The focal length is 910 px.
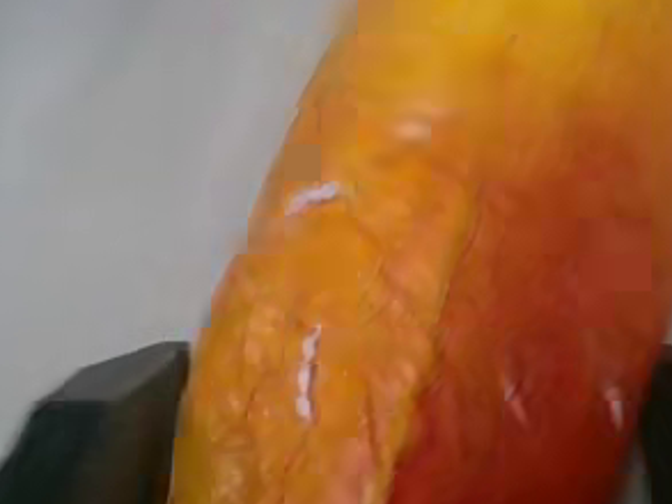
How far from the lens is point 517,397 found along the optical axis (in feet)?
0.226

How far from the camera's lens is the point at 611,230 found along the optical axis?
0.255 ft

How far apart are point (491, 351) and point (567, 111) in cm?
2.2

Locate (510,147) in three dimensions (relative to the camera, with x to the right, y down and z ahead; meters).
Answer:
(0.014, -0.008, 0.073)

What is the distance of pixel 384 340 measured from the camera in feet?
0.220

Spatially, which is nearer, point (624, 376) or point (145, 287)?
point (624, 376)

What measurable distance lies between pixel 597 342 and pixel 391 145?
24 mm

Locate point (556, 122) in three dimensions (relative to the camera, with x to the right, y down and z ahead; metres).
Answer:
(0.018, -0.011, 0.075)

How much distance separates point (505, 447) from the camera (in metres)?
0.068

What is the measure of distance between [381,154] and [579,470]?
0.031 m

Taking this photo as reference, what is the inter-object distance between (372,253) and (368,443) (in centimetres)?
1.5

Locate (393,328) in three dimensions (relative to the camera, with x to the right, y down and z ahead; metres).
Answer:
(0.004, 0.006, 0.067)

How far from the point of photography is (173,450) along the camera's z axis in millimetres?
79

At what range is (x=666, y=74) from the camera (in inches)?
3.38

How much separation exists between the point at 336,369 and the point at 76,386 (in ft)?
0.087

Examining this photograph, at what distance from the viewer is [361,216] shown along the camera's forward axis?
0.073 metres

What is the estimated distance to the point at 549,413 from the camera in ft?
0.234

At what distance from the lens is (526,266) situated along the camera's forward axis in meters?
0.071
